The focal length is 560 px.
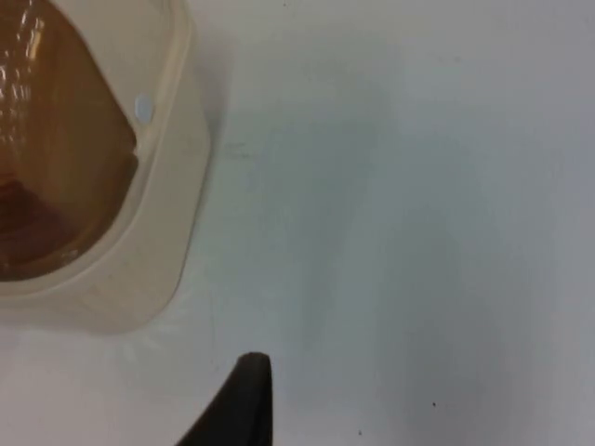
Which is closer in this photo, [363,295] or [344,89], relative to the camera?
[363,295]

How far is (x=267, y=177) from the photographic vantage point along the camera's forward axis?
0.50m

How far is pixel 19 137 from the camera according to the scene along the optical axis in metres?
0.29

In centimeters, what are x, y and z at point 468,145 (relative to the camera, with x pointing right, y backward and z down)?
(15.0, -49.7, -8.2)

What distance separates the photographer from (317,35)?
1.874 feet

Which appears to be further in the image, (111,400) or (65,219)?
(111,400)

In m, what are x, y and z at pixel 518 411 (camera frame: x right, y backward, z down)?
(0.155, -0.399, 0.120)

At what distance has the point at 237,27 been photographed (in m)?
0.59

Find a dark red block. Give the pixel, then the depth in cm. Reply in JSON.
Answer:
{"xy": [28, 218], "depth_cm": 30.8}

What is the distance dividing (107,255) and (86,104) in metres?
0.09

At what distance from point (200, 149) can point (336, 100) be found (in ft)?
0.47

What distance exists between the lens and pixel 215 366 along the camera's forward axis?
1.425 ft

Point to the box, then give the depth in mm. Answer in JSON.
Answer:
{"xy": [168, 214], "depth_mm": 407}

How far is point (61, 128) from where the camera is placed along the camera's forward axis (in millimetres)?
301

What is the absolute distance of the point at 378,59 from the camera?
1.805ft

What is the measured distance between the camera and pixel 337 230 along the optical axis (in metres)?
0.47

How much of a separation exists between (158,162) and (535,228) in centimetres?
29.7

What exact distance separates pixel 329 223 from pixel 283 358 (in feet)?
0.40

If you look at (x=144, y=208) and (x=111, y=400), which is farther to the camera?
(x=111, y=400)
